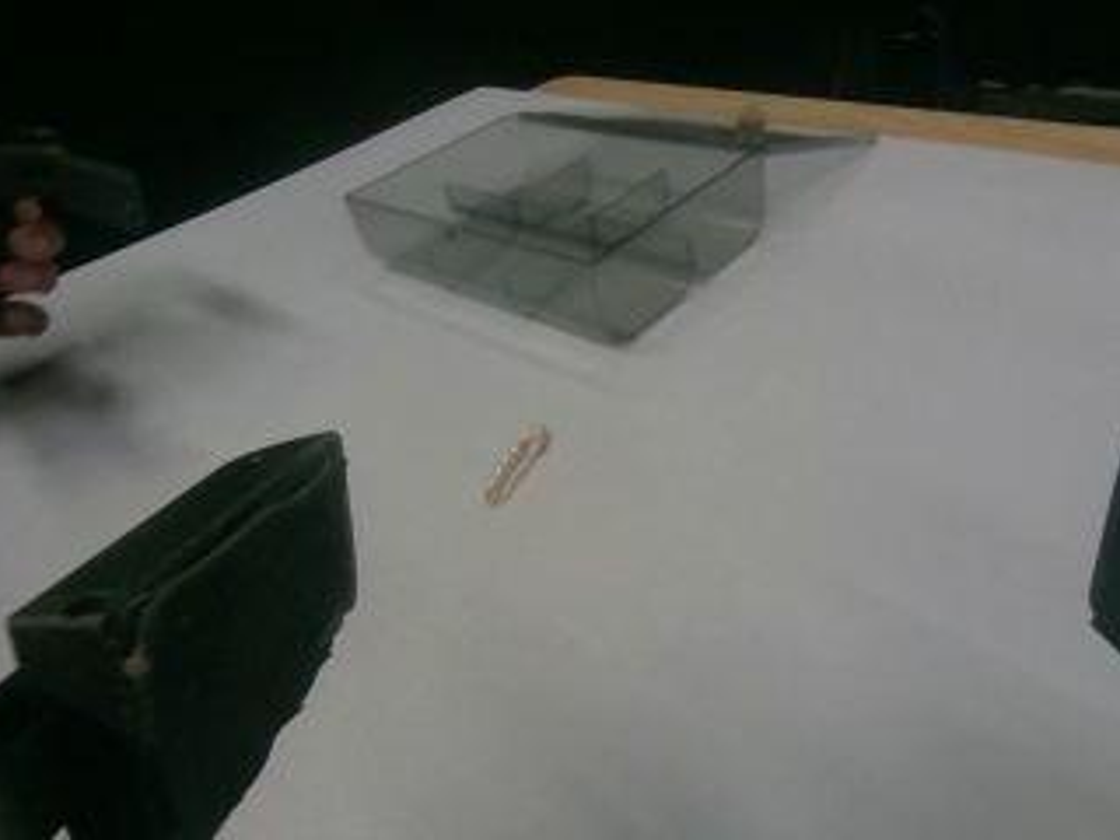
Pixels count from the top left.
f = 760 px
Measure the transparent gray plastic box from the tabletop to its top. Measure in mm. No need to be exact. It's 46 millimetres tall.
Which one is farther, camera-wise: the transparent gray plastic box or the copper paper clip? The transparent gray plastic box is farther.
